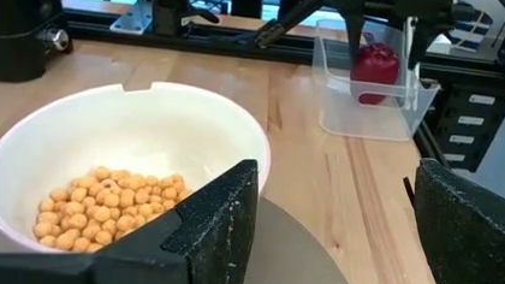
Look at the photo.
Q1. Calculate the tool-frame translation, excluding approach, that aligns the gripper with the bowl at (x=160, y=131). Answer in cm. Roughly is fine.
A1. left: 13cm; down: 9cm

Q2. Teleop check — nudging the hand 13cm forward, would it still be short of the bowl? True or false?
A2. true

